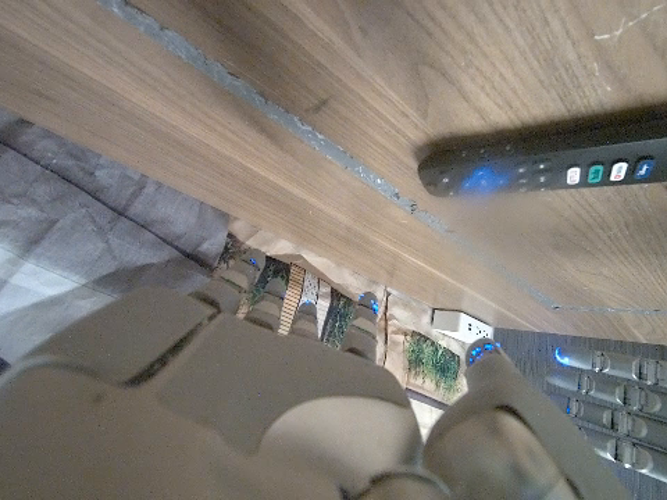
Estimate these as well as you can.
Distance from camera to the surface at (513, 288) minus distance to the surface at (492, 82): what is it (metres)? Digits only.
0.28
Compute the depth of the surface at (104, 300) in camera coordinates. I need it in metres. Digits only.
0.37
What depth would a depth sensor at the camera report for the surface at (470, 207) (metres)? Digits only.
0.28
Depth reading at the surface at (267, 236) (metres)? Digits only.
0.48
